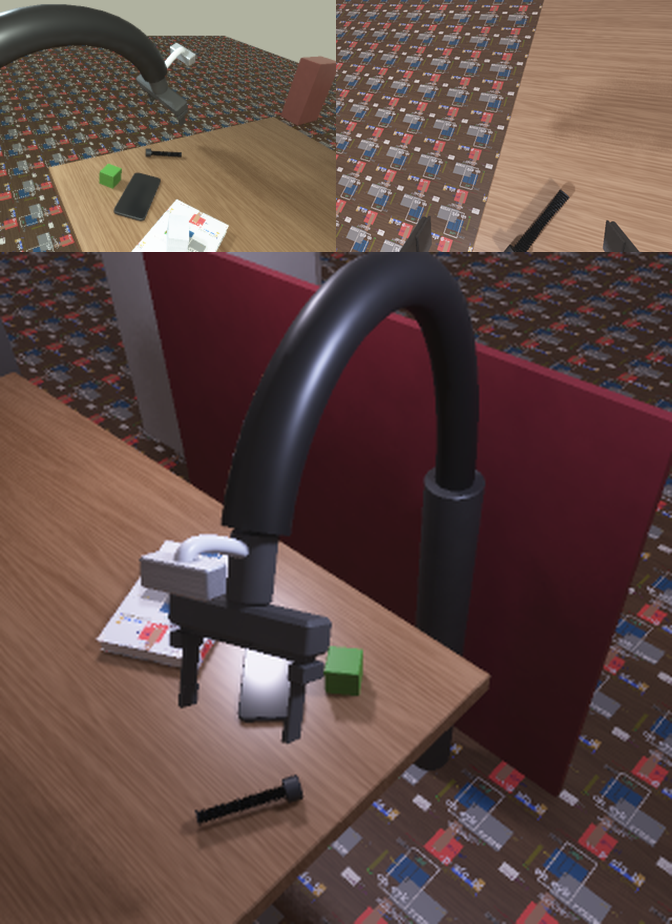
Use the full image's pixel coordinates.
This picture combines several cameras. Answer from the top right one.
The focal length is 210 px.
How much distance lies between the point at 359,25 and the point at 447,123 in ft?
4.37

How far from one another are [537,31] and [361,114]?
53.50 inches

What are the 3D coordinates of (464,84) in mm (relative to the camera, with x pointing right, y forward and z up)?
(-240, 1289, 252)

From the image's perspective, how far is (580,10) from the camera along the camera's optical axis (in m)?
0.41

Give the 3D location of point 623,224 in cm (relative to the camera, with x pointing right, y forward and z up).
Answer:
(14.0, 25.1, -11.6)

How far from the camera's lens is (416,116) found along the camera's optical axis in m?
1.26

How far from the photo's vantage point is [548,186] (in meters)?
0.28

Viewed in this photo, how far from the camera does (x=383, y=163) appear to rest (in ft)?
3.84

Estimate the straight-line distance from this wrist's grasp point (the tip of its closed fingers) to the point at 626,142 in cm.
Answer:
22.4

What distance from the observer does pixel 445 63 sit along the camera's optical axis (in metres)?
1.39

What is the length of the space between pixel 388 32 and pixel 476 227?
156.7cm

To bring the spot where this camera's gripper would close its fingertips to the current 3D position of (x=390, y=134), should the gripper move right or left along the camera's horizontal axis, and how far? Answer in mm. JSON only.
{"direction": "left", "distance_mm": 673}

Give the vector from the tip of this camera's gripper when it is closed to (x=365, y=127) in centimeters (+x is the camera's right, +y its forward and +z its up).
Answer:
(-85.7, 116.6, 6.1)

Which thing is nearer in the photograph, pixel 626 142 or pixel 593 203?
pixel 593 203

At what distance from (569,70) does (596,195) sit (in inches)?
7.82

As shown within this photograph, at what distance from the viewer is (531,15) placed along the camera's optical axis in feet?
4.66

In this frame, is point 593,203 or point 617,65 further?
point 617,65

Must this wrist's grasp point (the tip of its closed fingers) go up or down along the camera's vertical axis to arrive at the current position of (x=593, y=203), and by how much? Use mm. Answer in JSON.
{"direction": "down", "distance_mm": 29}

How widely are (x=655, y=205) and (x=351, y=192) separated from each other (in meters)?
1.35

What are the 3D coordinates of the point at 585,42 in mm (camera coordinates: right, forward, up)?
(142, 371, 146)

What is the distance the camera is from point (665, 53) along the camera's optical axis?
0.33 metres

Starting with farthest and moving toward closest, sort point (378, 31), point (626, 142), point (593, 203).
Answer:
point (378, 31)
point (626, 142)
point (593, 203)

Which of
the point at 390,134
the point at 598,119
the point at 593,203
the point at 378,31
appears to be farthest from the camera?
the point at 378,31

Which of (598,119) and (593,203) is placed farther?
(598,119)

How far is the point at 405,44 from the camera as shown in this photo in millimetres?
1547

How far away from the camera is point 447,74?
134.9 cm

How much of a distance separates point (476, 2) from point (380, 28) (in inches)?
31.42
